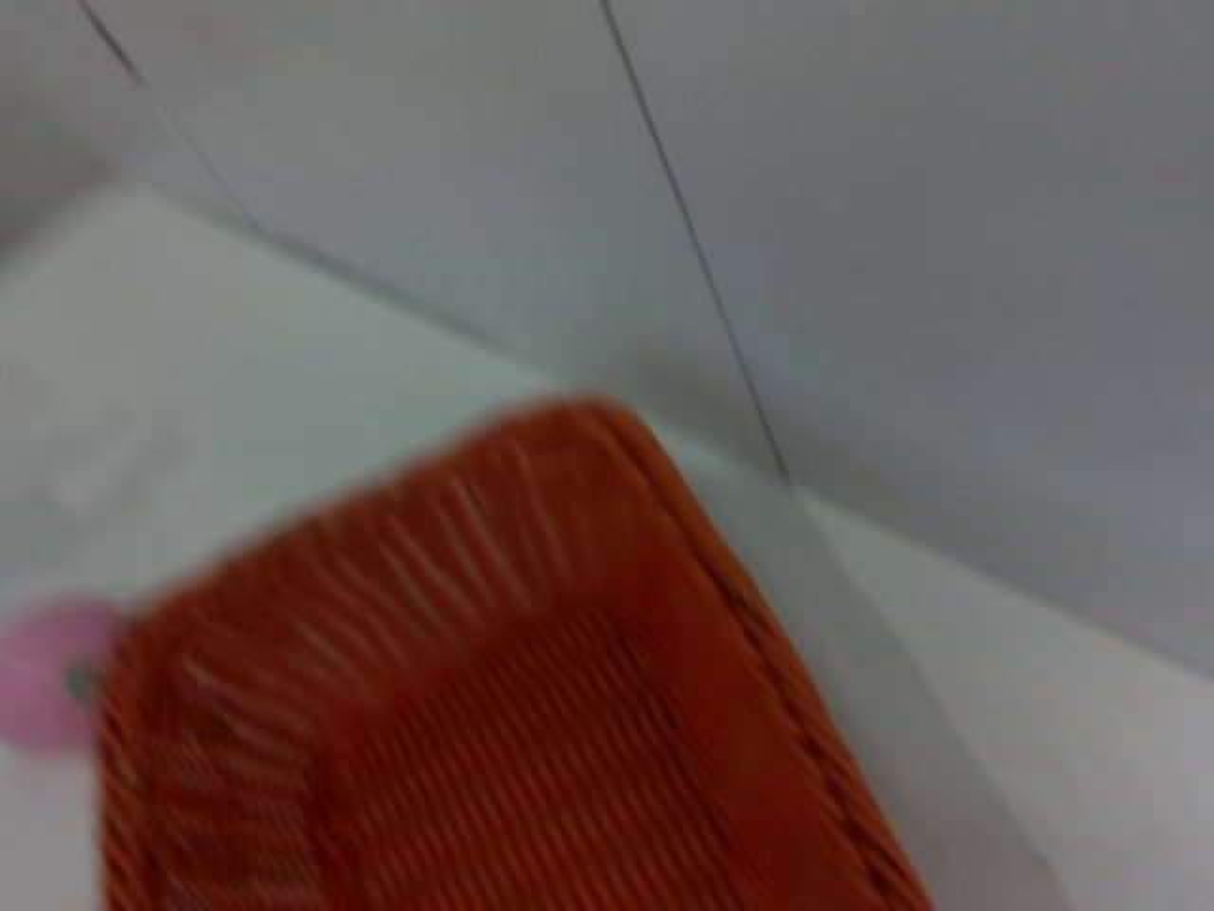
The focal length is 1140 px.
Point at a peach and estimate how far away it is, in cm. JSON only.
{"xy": [50, 676], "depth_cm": 46.5}
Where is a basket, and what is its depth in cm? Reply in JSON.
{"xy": [494, 705], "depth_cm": 42.9}
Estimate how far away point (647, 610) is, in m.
0.415
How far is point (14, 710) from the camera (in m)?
0.465
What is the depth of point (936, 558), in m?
0.415
